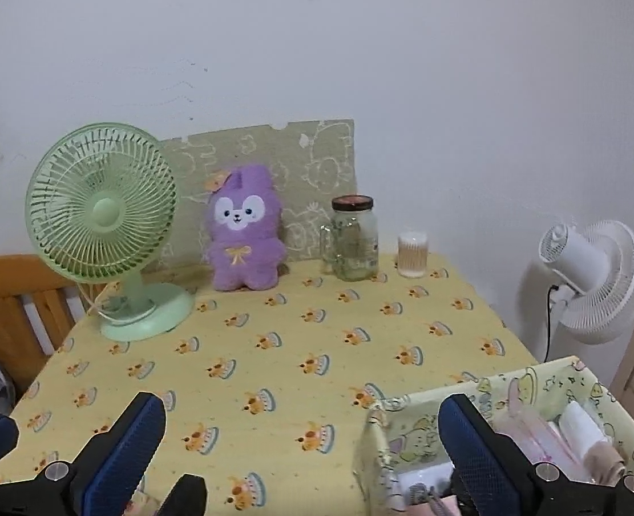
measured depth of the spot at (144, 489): 24.0 centimetres.
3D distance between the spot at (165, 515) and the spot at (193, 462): 24.5 centimetres.
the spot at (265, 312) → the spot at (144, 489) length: 32.7 centimetres.
